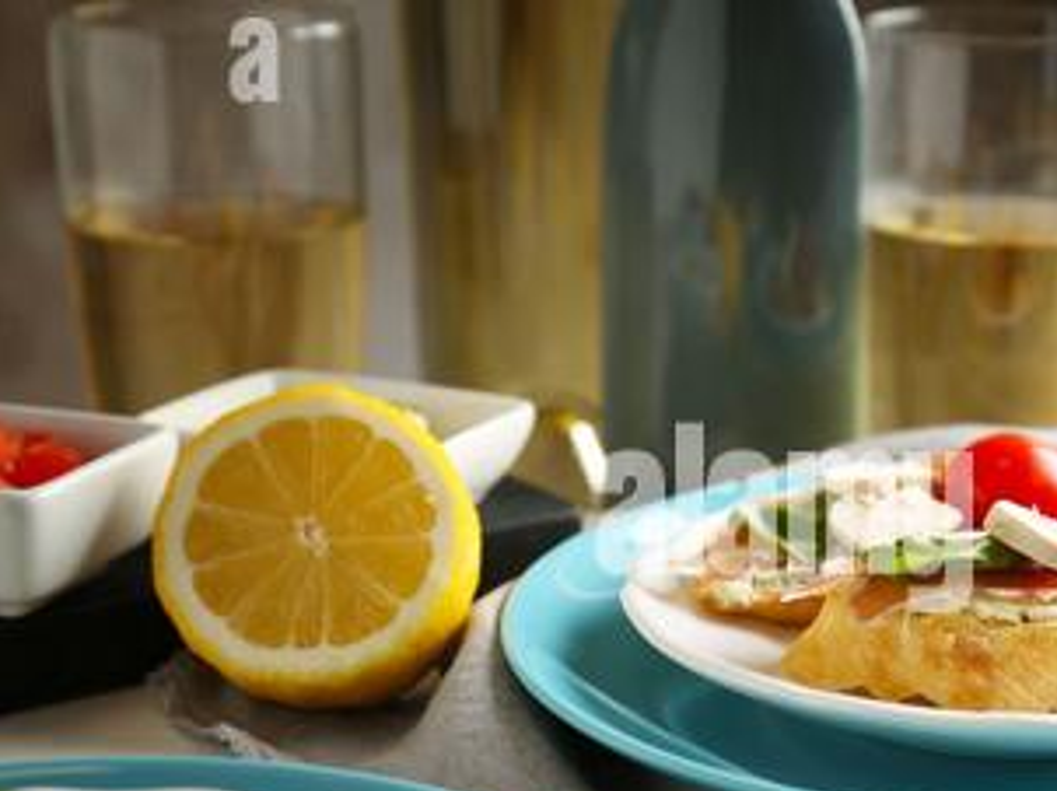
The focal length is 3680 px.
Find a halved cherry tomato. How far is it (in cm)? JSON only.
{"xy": [1009, 477], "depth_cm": 90.1}
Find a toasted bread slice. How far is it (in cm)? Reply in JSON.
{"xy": [1020, 649], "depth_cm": 81.8}
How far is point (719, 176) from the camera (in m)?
1.063
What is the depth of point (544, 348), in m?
1.132
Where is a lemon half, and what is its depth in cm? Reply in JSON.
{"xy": [316, 547], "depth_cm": 87.3}
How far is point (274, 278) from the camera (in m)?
1.096
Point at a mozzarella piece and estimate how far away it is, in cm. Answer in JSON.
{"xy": [1055, 540], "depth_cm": 84.3}
